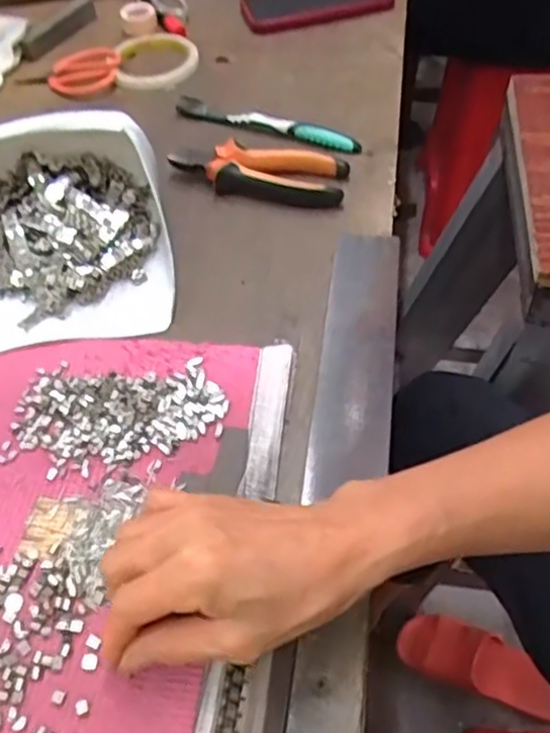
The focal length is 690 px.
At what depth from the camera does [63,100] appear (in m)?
0.70

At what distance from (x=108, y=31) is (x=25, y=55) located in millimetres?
105

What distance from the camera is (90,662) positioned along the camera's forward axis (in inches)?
13.86

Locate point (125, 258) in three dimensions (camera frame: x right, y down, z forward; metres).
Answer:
(-0.112, -0.082, 0.517)

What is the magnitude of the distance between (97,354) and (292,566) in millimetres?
231

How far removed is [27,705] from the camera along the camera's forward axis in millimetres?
342

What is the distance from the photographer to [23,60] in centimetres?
73.6

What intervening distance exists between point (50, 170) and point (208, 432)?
0.27m

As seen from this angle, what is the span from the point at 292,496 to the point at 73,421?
0.477 ft

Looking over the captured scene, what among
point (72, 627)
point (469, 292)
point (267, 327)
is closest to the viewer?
point (72, 627)

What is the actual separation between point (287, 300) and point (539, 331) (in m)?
0.25

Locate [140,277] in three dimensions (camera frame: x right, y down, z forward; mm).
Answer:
(-103, -68, 522)

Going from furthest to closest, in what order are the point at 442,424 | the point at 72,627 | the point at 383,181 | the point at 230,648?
the point at 442,424 > the point at 383,181 > the point at 72,627 > the point at 230,648

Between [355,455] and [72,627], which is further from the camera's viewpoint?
[355,455]

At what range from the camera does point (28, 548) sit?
39.1cm

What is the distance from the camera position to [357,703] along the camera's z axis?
34.9 centimetres

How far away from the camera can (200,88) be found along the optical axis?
27.40 inches

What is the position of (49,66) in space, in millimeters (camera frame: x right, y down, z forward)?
(-238, -317, 713)

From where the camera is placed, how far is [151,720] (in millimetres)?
340

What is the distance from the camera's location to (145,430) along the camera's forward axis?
428 mm

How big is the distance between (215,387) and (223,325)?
0.07 meters

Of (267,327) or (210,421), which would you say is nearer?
(210,421)

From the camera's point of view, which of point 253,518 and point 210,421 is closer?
point 253,518
